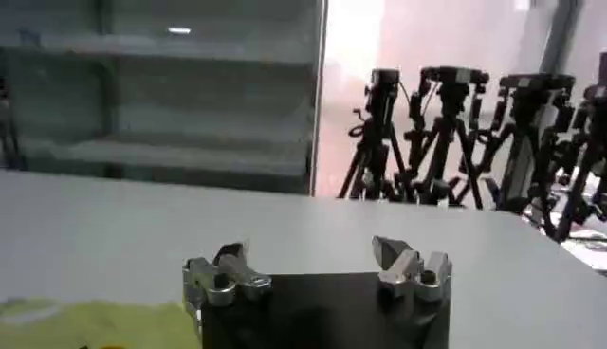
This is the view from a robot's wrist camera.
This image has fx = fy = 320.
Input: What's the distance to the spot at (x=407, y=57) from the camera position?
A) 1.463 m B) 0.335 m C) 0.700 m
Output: A)
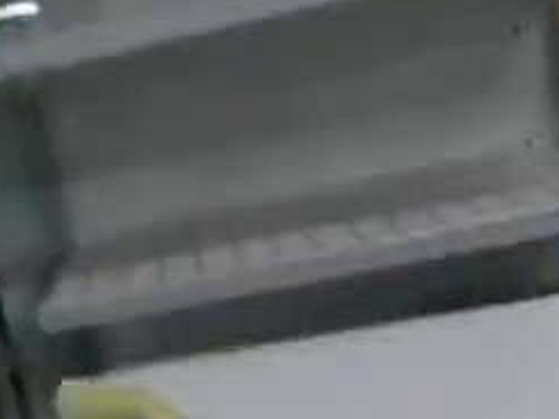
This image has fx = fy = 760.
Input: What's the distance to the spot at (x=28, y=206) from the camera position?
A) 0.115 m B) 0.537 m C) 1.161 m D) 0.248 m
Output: C)
